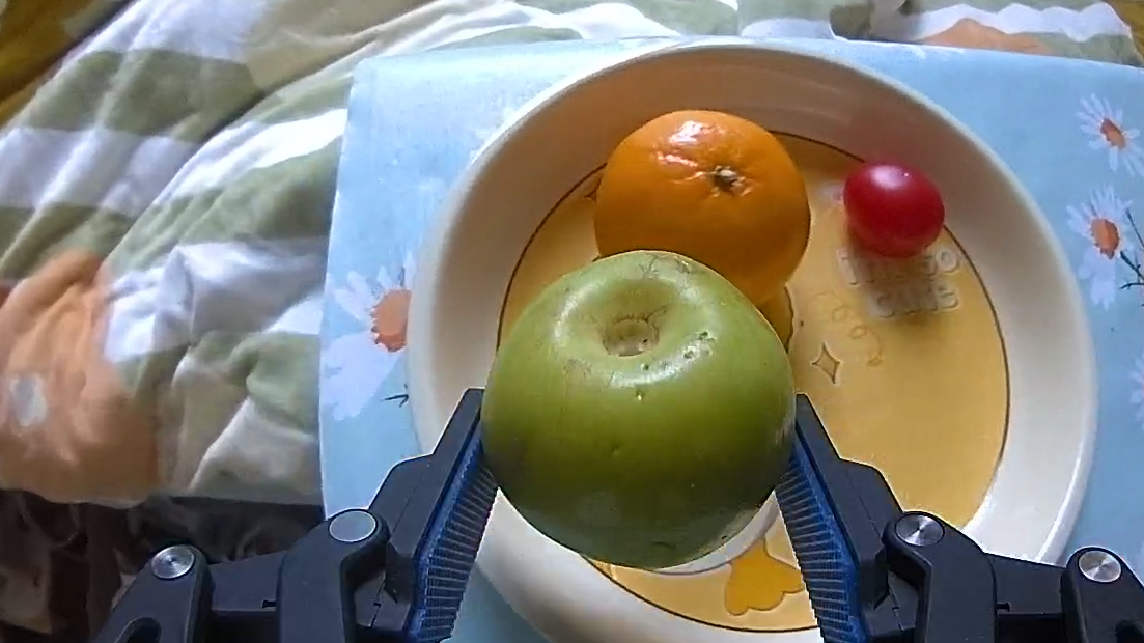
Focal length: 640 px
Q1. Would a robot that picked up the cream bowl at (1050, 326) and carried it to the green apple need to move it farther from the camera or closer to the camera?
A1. closer

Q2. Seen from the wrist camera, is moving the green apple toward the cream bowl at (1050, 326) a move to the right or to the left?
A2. right

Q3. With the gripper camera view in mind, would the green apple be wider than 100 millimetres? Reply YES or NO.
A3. NO

